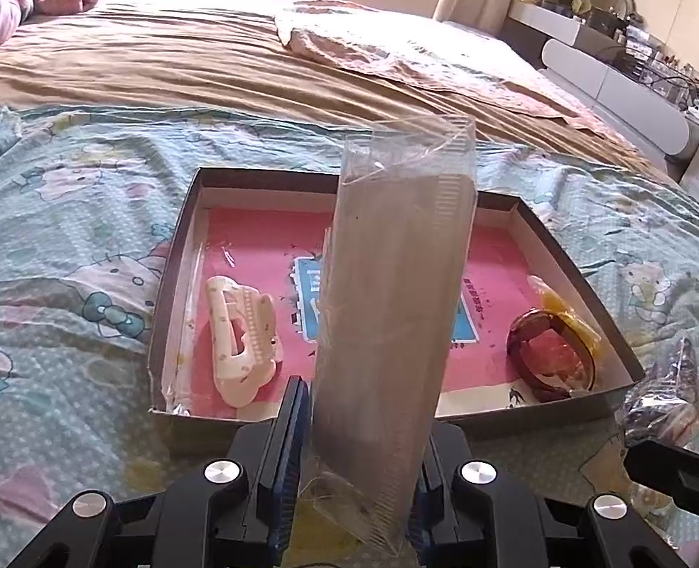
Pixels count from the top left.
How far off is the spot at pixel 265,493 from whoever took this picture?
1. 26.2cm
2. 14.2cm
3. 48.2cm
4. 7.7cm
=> 4
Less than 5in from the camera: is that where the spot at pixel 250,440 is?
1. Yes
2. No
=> 1
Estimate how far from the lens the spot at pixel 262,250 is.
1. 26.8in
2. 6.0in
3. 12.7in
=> 3
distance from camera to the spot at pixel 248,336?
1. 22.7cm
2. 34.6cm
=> 1
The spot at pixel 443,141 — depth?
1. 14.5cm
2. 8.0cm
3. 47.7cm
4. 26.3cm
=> 2
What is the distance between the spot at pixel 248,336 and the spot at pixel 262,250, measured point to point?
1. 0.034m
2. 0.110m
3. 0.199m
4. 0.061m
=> 2
